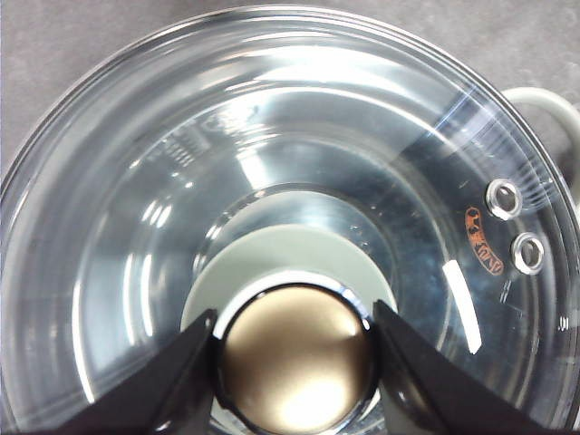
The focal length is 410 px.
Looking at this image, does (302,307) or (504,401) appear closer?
(504,401)

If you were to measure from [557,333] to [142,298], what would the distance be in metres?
0.197

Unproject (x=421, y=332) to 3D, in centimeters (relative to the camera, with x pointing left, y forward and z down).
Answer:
(-6.3, 21.5, 6.0)

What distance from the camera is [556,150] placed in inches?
12.68

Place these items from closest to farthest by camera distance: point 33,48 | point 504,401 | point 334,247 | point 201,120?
point 504,401 → point 334,247 → point 201,120 → point 33,48

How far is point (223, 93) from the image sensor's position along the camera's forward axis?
0.163m

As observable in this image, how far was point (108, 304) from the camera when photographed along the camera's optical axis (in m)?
0.193

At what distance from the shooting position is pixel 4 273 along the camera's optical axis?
0.502 feet

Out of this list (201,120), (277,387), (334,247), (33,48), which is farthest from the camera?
(33,48)

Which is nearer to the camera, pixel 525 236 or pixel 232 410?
pixel 232 410

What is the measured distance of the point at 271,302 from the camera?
0.100 m

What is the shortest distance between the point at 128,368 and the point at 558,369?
0.189 meters

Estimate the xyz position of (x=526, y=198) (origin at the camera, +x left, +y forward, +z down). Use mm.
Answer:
(-91, 168, -8)

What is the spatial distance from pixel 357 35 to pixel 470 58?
0.669 feet

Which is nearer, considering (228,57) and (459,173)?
(228,57)

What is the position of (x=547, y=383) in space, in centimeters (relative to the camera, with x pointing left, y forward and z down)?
(-10.4, 17.5, 7.1)

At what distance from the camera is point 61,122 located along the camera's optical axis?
0.150 meters

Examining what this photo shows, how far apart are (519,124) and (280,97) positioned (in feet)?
0.319

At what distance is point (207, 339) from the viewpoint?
103 millimetres

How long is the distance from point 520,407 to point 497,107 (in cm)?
12.7

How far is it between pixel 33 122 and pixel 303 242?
0.268 m

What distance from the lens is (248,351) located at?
98mm

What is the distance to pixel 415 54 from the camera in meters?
0.161
